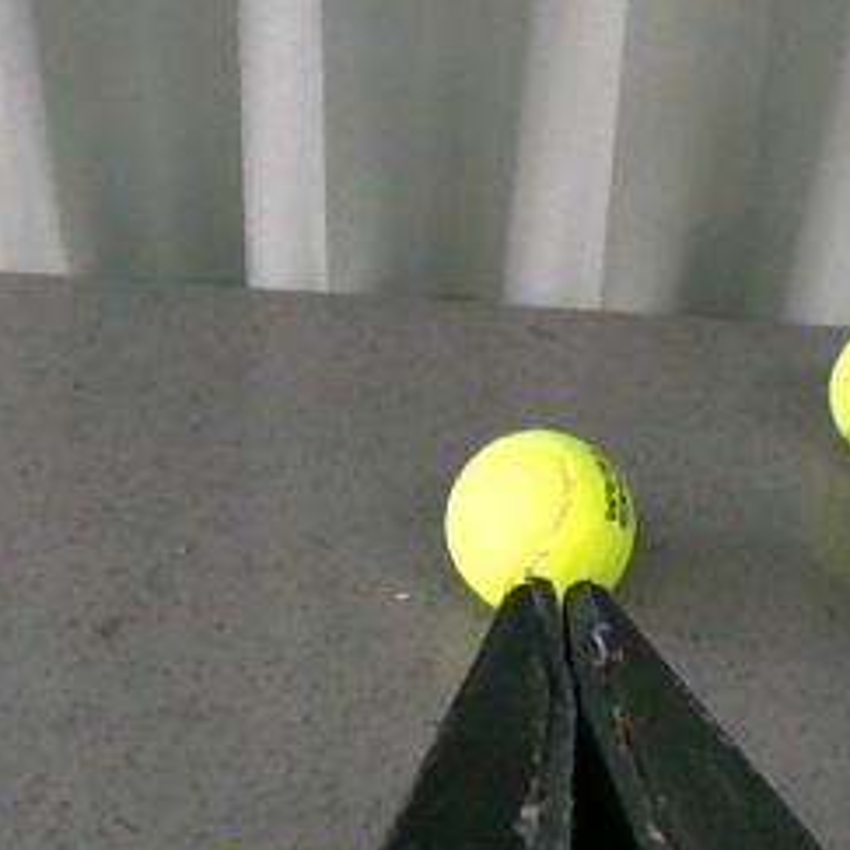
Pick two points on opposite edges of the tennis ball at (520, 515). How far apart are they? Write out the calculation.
Actual span ≈ 6.5 cm
Opposite edges: (446, 528), (632, 497)
Apparent span = √((632 − 446)² + (528 − 497)²) = 189 px
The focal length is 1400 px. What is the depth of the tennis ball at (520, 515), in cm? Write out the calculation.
Depth = focal length × actual span / apparent span = 1400 × 6.5 / 189 = 48.1 cm
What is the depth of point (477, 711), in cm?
8.3
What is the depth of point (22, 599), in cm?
49.7
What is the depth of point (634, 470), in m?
0.59
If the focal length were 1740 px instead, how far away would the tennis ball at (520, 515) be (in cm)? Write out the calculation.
Depth = focal length × actual span / apparent span = 1740 × 6.5 / 189 = 59.8 cm
